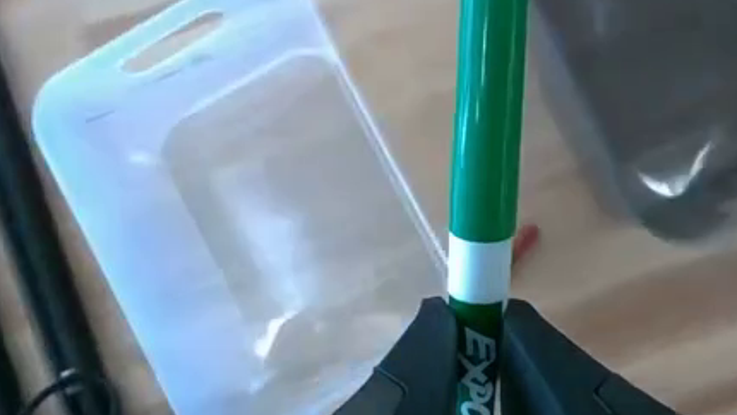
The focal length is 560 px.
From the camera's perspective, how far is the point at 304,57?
31.9cm

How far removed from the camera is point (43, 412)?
34.1cm

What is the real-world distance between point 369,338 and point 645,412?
0.848ft

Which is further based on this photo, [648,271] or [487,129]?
[648,271]

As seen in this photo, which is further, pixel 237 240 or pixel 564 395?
pixel 237 240

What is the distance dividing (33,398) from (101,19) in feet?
0.734

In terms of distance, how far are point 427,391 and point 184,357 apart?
0.292 m

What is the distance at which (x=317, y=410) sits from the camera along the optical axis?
318 mm

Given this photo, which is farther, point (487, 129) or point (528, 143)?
point (528, 143)

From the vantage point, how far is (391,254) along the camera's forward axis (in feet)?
1.018

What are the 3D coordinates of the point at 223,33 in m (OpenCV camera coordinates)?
(-0.080, -0.097, 0.328)

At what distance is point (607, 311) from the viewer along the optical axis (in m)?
0.289

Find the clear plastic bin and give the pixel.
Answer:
(206, 215)

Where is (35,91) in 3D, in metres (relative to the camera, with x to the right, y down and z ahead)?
(-0.194, -0.067, 0.352)

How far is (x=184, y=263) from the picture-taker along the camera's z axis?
1.078ft

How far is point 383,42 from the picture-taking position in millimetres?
312

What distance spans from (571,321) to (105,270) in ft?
0.884

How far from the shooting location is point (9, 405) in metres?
0.342

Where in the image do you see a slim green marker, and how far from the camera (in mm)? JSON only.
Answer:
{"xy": [487, 110], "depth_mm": 84}
